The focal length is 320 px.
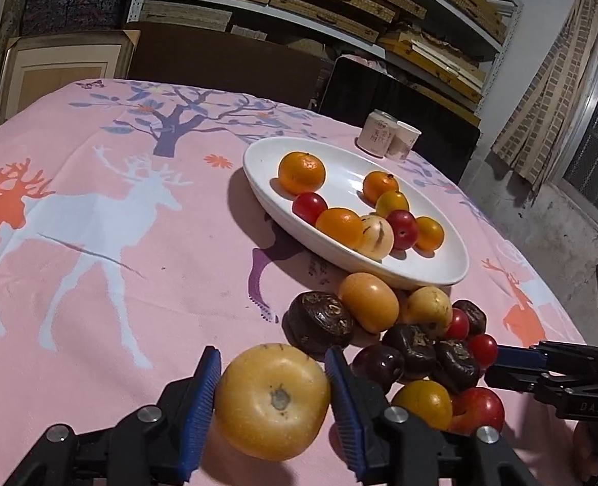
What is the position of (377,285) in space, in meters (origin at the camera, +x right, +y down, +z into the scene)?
(0.051, 0.027, 0.199)

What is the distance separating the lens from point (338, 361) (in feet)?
0.349

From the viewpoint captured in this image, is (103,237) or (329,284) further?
(329,284)

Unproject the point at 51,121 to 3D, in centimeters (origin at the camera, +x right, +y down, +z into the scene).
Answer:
(-30.7, -16.8, 28.8)

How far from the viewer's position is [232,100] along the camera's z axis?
0.593 m

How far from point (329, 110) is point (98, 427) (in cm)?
146.7

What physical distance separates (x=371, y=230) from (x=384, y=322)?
0.087 meters

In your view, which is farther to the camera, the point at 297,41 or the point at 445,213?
the point at 297,41

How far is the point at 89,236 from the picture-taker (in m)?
0.178

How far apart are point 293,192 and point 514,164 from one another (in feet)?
5.376

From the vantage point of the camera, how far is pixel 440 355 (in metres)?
0.196

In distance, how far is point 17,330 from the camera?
0.354 feet

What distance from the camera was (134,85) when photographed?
1.703 feet

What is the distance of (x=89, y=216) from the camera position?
192 millimetres

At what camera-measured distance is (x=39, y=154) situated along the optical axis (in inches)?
8.78

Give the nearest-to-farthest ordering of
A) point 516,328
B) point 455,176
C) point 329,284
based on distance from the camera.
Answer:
point 329,284, point 516,328, point 455,176

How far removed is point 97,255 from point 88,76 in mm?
1293

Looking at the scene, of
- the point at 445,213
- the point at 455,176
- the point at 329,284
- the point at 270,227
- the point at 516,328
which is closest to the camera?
the point at 329,284

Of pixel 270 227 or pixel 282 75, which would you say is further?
pixel 282 75

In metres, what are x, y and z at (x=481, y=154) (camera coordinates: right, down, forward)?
(1.136, -0.576, 1.674)

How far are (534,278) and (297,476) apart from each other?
0.548m

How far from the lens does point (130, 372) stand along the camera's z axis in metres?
0.122

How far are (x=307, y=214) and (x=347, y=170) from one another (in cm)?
18.5
